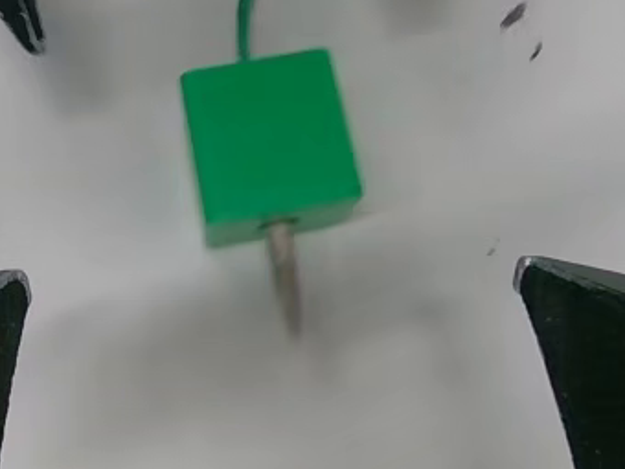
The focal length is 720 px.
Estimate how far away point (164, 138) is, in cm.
15.5
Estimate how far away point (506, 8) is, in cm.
16.0
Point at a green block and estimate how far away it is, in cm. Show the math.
Location: (269, 131)
Edge pixels: (258, 59), (284, 217)
Size in pixels = √((284 - 258)² + (217 - 59)²) = 160 px
Real size ≈ 3.0 cm
Distance from the camera = focal length · real size / size in pixels = 720 · 3.0 / 160 = 13.5 cm
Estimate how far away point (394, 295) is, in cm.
14.7
